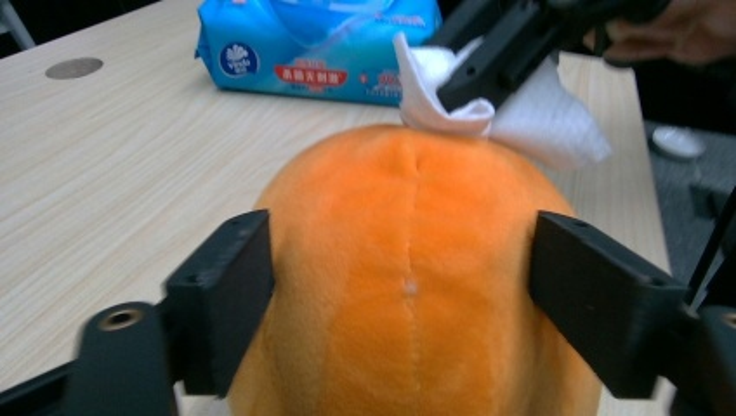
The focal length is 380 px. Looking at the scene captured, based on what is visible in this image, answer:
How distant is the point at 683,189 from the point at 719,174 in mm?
193

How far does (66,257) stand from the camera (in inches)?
8.11

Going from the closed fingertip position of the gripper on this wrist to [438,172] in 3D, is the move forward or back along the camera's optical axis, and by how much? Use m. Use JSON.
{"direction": "back", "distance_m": 0.024}

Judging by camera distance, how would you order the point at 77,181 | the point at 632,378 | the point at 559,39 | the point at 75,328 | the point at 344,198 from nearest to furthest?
1. the point at 632,378
2. the point at 344,198
3. the point at 559,39
4. the point at 75,328
5. the point at 77,181

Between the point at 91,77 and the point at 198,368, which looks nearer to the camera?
the point at 198,368

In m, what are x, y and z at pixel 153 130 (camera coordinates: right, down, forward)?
(-0.168, -0.061, 0.294)

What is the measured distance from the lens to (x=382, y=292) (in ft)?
0.25

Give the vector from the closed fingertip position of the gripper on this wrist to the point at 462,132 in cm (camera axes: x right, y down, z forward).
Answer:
(2.0, -3.1, 0.5)

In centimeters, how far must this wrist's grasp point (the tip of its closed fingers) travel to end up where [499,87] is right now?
5.8

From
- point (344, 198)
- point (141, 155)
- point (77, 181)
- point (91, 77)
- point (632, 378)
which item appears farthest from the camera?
point (91, 77)

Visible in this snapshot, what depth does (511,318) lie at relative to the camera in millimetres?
78

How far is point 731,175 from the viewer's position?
1294 mm

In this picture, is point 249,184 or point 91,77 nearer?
point 249,184

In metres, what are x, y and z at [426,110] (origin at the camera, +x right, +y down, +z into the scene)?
(0.018, -0.030, 0.115)

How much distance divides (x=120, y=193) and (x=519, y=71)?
245 millimetres

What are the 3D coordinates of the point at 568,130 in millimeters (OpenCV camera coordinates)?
(69, -27, 128)

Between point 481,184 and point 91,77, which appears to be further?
point 91,77

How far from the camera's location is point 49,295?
0.621 feet

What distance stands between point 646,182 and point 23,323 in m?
0.38

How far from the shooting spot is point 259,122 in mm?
304

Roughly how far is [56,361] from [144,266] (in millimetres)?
55

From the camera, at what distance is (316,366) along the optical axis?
0.250 ft

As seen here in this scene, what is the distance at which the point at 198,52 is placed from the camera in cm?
31.7

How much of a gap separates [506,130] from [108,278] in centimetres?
20.6

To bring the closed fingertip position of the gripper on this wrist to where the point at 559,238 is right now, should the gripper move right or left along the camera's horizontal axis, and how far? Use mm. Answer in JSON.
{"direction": "right", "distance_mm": 31}

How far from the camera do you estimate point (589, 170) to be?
0.27m

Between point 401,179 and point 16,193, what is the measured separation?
280 mm
